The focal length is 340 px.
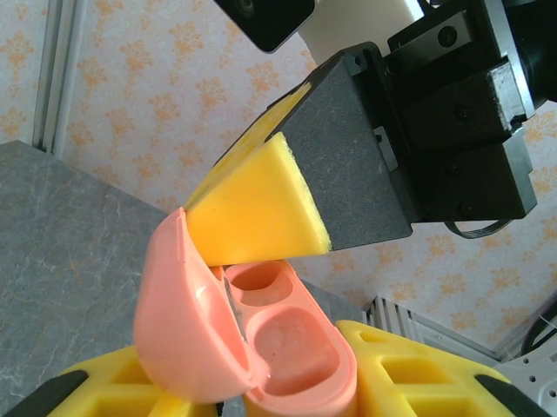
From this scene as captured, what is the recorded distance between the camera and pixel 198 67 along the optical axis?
0.572 m

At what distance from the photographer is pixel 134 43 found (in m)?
0.570

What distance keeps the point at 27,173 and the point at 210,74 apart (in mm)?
337

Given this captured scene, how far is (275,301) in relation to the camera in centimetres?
8.4

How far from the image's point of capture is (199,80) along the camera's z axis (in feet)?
1.904

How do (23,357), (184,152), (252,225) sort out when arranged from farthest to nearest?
(184,152) > (23,357) > (252,225)

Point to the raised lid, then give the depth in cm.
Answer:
(178,322), 5.7 cm

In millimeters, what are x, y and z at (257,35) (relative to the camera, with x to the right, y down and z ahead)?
(-7, -75, 146)

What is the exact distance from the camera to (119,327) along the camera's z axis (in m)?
0.396

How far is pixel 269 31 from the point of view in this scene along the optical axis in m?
0.143

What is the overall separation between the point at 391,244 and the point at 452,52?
0.579 metres

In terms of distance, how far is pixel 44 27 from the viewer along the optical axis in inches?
21.73

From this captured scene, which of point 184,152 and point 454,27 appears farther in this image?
point 184,152

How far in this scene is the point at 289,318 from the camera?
78 millimetres

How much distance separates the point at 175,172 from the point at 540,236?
676 mm

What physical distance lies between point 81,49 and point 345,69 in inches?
25.55

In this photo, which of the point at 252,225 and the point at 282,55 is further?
the point at 282,55

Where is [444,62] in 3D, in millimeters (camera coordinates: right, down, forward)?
(55, -47, 109)
